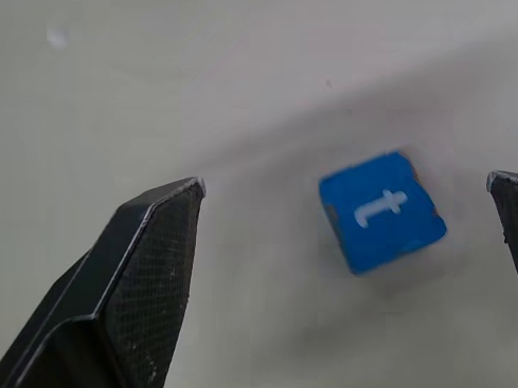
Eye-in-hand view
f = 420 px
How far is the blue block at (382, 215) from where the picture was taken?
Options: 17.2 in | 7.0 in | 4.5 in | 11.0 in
4.5 in
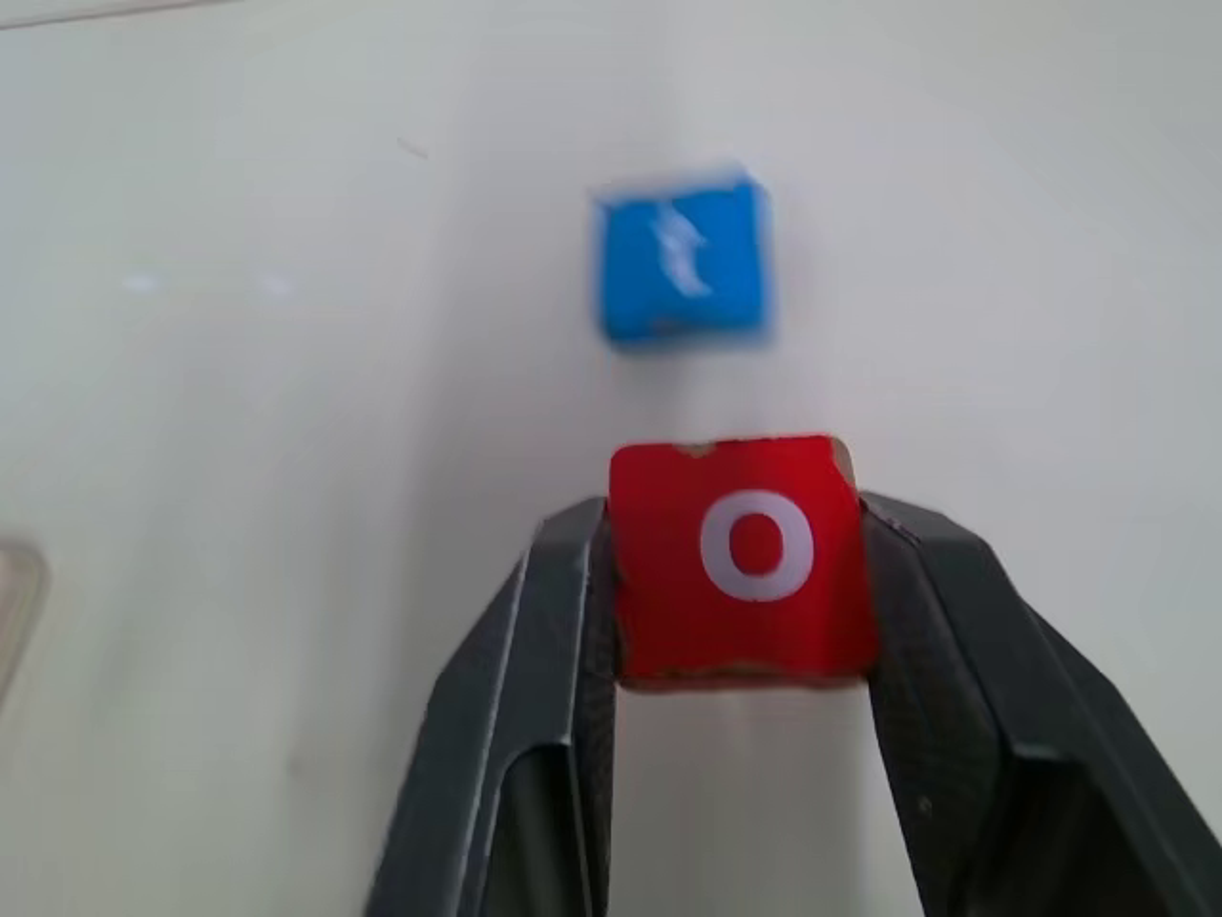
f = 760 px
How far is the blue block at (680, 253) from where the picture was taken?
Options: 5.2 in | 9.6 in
5.2 in
